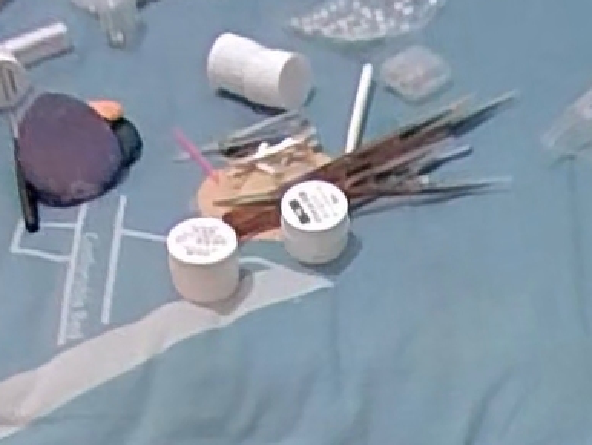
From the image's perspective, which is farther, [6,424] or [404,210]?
[404,210]

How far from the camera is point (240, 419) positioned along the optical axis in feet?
1.55

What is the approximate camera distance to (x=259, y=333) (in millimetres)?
496

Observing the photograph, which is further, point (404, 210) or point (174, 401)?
point (404, 210)

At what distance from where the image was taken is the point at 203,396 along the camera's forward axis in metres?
0.48

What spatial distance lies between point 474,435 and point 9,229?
278mm

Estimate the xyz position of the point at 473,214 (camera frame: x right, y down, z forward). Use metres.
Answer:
(0.094, -0.004, 0.537)

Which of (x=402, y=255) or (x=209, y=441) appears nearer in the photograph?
(x=209, y=441)

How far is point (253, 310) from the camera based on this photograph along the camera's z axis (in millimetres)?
504

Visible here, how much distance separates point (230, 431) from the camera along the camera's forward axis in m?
0.47

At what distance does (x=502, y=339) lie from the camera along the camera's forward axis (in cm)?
47.9

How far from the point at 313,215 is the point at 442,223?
0.07 metres

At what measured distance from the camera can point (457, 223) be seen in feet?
1.76

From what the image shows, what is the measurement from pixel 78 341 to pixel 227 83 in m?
0.22

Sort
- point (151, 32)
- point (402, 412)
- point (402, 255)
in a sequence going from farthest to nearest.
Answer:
point (151, 32) → point (402, 255) → point (402, 412)

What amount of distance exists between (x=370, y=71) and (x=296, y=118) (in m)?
0.06

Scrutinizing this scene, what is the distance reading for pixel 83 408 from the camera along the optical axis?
0.48 m

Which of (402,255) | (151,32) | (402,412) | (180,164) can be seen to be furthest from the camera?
(151,32)

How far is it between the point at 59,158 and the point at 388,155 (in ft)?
0.61

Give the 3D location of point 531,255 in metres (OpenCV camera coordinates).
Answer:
(0.119, 0.016, 0.509)

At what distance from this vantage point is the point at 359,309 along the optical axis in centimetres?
50.3

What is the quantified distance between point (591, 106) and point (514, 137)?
4.5 cm

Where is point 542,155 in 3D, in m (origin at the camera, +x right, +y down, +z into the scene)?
(0.133, -0.036, 0.551)
